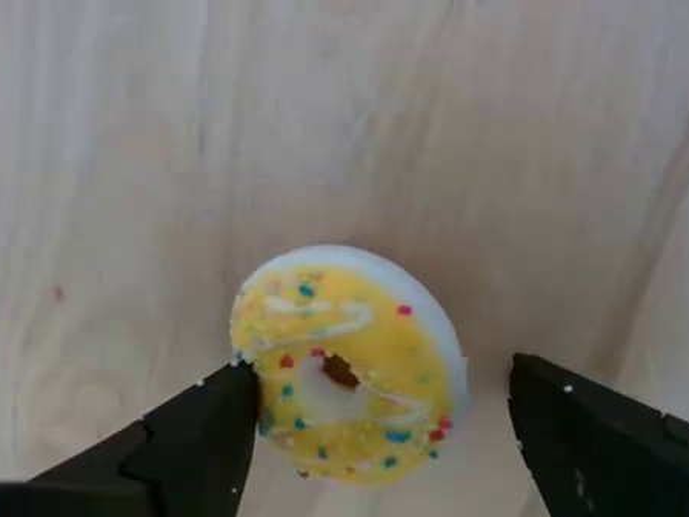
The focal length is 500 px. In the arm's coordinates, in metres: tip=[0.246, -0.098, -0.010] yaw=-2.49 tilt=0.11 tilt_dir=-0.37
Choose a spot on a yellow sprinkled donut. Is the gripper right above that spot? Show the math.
Yellow sprinkled donut: at (346, 365)
Going straight down, the gripper lands at: (380, 369)
Gap right in the picture ~ -0.007 m
Gap up in the picture ~ 0.005 m
Picture right, in the arm's axes = (cos(yaw), sin(yaw)) = (cos(-2.49), sin(-2.49)) = (-0.795, -0.606)
Picture up, in the arm's axes = (-sin(yaw), cos(yaw)) = (0.606, -0.795)
Move = gap right * picture right + gap up * picture up = -0.007 * (-0.795, -0.606) + 0.005 * (0.606, -0.795) = (0.009, 0.000) m
Target = tip + move = (0.246, -0.098) + (0.009, 0.000) = (0.255, -0.098) m
Length of the move = sqrt(0.009**2 + 0.000**2) = 0.009 m
Lined up (within 0.02 m)? 0.009 < 0.02, so yes
